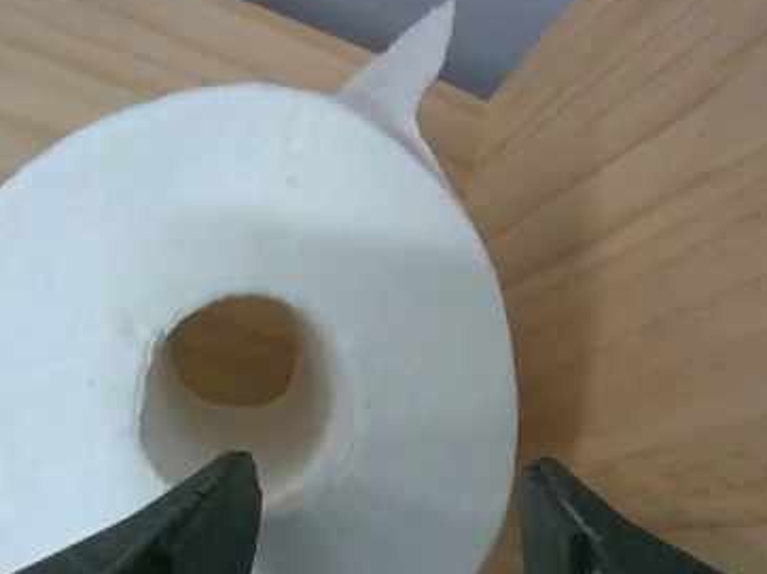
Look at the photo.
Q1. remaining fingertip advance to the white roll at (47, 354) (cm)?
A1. 0.7 cm.

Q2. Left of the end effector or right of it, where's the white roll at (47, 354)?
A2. Left.

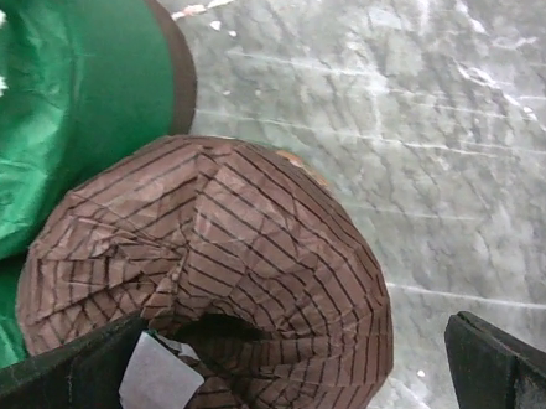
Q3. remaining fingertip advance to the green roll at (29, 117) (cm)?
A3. 2.4 cm.

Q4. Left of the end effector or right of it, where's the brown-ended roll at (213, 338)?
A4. Left.

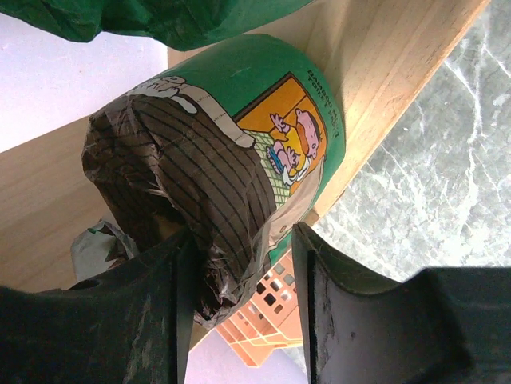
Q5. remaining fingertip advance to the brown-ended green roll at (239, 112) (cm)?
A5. 1.2 cm.

